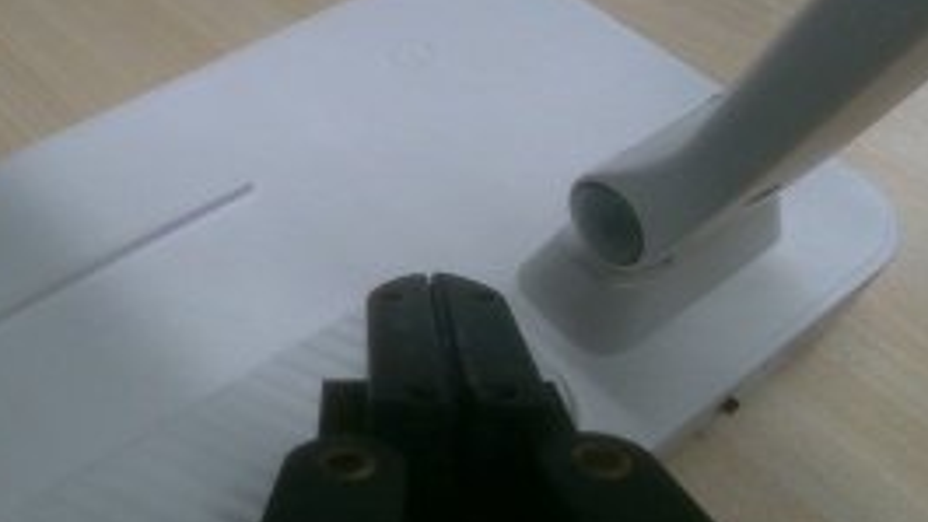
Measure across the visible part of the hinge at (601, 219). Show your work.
Real size ≈ 1.4 cm
Edges: (570, 189), (640, 258)
Size in the image = √((640 - 570)² + (258 - 189)²) = 98 px
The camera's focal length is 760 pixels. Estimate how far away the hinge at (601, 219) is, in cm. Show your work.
Depth = focal length · real size / size in the image = 760 · 1.4 / 98 = 10.9 cm
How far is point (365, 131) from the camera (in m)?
0.15
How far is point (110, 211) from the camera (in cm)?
14.5
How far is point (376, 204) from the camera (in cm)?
14.4
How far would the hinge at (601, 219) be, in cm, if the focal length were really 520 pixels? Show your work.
Depth = focal length · real size / size in the image = 520 · 1.4 / 98 = 7.4 cm
